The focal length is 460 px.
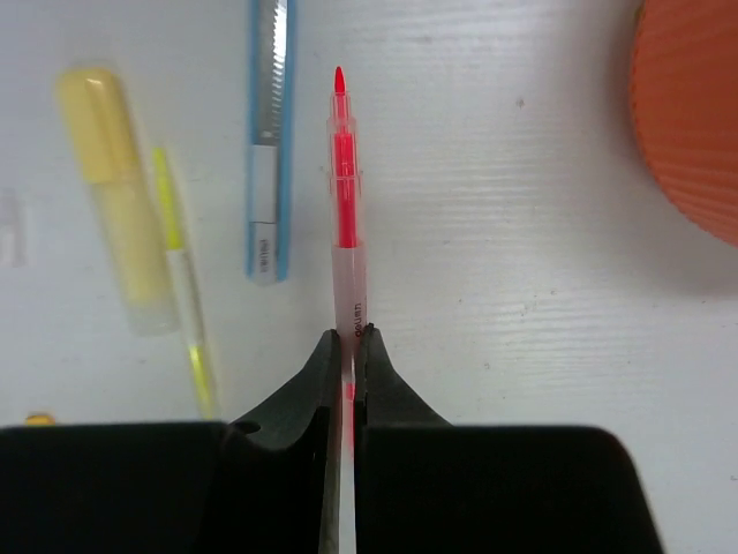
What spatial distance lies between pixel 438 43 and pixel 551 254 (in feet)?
0.334

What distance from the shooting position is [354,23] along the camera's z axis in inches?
7.09

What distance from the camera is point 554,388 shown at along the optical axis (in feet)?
0.738

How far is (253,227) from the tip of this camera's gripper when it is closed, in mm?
83

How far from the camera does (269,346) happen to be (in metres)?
0.226

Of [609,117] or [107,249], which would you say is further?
[107,249]

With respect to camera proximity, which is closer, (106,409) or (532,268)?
(532,268)

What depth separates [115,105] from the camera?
0.186 metres

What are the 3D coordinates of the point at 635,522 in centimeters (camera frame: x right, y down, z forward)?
(1.7, 1.6, 2.9)

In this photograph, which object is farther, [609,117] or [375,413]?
[609,117]

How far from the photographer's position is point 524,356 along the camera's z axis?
8.68 inches

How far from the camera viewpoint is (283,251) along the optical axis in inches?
8.08

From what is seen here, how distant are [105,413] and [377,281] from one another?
0.166m

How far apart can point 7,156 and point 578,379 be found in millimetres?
287

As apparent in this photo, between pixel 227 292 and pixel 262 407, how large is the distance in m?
0.143

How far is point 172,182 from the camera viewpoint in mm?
202

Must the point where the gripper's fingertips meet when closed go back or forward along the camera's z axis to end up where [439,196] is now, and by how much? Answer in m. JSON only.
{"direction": "forward", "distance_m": 0.050}

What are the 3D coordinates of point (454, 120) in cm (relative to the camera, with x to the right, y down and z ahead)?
(3.5, -6.6, 18.9)

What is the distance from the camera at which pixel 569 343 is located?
21.7 cm

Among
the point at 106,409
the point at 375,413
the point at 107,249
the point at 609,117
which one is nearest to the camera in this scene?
the point at 375,413

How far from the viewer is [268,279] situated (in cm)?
20.7

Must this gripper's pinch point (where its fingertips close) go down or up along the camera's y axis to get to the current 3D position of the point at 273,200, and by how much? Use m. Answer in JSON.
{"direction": "up", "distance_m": 0.053}

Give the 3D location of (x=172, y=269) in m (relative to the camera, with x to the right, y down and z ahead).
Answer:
(-0.093, -0.005, 0.213)

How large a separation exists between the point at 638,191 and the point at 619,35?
0.206 feet

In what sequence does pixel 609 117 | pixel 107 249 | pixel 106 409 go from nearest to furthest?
pixel 609 117, pixel 107 249, pixel 106 409

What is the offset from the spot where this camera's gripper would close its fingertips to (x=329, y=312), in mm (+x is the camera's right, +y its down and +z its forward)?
(-15, -4, 70)

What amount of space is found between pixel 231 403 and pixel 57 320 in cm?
9.7
